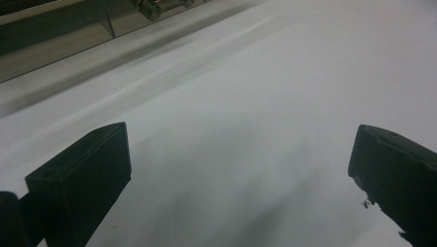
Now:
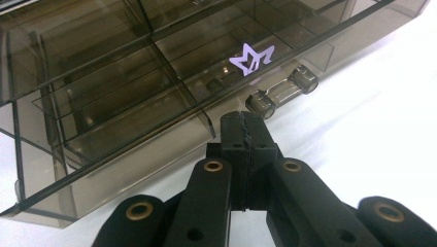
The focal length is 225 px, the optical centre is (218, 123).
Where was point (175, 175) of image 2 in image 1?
[70, 65]
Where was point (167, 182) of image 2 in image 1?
[62, 70]
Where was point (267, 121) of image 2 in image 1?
[155, 31]
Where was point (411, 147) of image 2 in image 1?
[255, 47]
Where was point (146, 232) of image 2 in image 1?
on the gripper
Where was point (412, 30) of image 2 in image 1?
out of view
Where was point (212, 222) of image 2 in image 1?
on the gripper
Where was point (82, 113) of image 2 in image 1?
out of view
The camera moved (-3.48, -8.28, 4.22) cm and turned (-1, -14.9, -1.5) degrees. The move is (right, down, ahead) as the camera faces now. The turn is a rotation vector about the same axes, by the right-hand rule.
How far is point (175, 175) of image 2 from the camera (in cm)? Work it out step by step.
Match in image 1: (70, 65)
Lens distortion: small
Without the rotation = (70, 65) rotated by (1, 14.9, 1.5) degrees = (144, 65)
Parallax in y = 65 - 175 = -110 px
Pixels from centre = 65 - 123 = -58 px
Depth = (focal length × move down - pixels from centre × move ahead) / parallax = (225 × (-8.28) - (-58) × 4.22) / (-110) = (-1863 - (-244.76)) / (-110) = -1618.24 / (-110) = 14.7 cm
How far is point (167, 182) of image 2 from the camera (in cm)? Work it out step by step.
Match in image 1: (62, 70)
Lens distortion: small
Without the rotation = (62, 70) rotated by (1, 14.9, 1.5) degrees = (138, 70)
Parallax in y = 70 - 182 = -112 px
Pixels from centre = 70 - 123 = -53 px
Depth = (focal length × move down - pixels from centre × move ahead) / parallax = (225 × (-8.28) - (-53) × 4.22) / (-112) = (-1863 - (-223.66)) / (-112) = -1639.34 / (-112) = 14.6 cm
